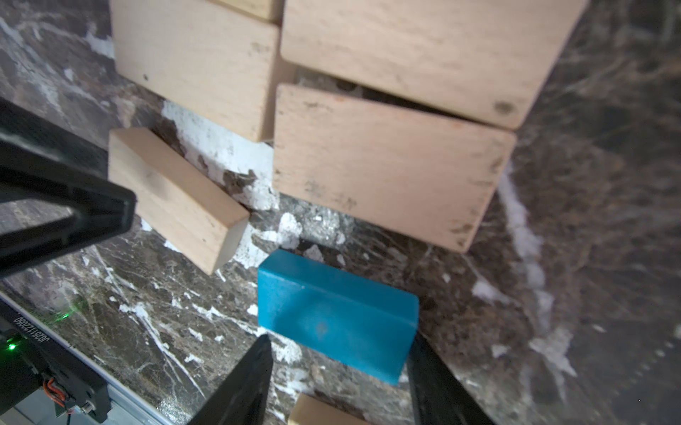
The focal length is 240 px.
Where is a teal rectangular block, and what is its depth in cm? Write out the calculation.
Pixel: (348, 316)
Opposite edges: (258, 285), (411, 342)
Size in pixels = sqrt((411 - 258)**2 + (342 - 285)**2) = 163 px
Real size ~ 6.0 cm
Depth = focal length * real size / size in pixels = 240 * 6.0 / 163 = 8.8 cm
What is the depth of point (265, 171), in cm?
9.4
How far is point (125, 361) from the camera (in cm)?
20.6
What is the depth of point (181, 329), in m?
0.16
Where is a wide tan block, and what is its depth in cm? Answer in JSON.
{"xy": [185, 207], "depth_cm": 9.4}
